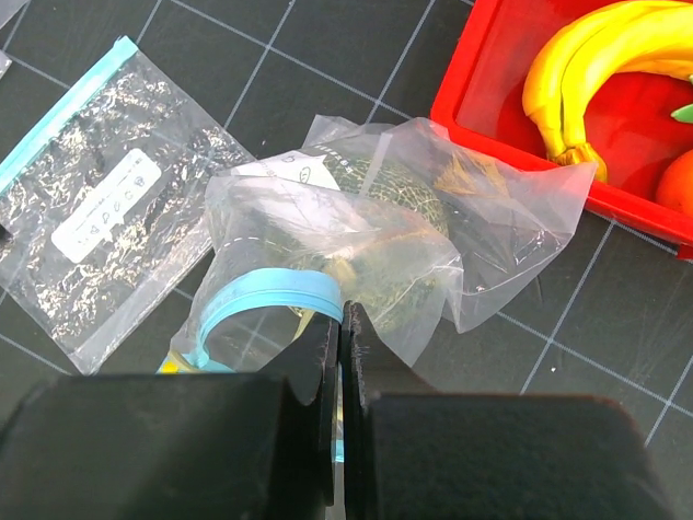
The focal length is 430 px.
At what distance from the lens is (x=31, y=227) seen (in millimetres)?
367

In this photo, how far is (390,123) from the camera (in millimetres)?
352

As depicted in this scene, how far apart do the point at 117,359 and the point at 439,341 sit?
27.1cm

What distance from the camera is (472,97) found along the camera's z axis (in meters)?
0.344

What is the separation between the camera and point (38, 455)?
3.1 centimetres

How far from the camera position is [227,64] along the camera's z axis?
0.360 meters

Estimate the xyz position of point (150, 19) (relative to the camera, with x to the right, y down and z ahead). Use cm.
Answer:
(-16.8, -20.6, 36.4)

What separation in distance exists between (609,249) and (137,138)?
40.1 centimetres

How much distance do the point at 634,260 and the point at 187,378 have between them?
1.279ft

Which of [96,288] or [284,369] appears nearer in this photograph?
[284,369]

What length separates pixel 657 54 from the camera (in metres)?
0.285

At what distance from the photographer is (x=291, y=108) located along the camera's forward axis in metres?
0.356

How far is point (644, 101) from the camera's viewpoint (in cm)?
33.3

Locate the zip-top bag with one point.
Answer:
(511, 254)

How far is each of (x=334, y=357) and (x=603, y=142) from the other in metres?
0.334

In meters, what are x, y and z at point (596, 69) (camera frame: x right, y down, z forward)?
(0.162, -0.123, 0.274)

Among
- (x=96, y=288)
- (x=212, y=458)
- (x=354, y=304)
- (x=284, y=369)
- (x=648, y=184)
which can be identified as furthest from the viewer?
(x=96, y=288)

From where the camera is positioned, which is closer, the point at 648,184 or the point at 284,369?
the point at 284,369
